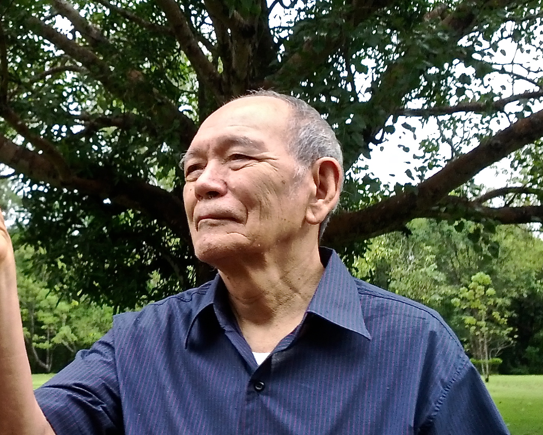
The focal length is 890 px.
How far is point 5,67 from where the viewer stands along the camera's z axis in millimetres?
5899

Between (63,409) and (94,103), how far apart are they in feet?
25.1

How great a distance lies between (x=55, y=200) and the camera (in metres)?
8.14

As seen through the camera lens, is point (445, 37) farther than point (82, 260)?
No

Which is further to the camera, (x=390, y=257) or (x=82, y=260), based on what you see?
(x=390, y=257)

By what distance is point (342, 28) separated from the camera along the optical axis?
18.7ft

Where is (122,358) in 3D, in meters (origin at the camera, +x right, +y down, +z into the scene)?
(-0.27, 0.26, 1.61)

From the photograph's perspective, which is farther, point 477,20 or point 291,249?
point 477,20

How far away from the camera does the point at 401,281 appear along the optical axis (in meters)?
12.4

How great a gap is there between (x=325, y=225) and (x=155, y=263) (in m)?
7.01

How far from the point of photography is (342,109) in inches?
212

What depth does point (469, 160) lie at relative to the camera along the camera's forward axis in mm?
7256

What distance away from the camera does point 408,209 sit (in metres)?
7.51

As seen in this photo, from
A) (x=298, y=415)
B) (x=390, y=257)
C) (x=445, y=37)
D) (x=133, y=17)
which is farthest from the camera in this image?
(x=390, y=257)

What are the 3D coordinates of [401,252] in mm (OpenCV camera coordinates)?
(1659, 453, 11414)

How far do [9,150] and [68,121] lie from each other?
1.80 ft

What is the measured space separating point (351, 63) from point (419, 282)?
302 inches

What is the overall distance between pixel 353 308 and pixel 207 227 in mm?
298

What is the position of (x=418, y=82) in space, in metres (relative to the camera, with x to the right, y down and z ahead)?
(0.95, -0.87, 5.83)

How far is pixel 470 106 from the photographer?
791cm

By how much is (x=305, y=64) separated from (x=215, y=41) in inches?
73.8

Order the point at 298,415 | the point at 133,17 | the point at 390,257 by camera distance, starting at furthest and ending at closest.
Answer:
1. the point at 390,257
2. the point at 133,17
3. the point at 298,415

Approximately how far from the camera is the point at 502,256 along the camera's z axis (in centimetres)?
1400
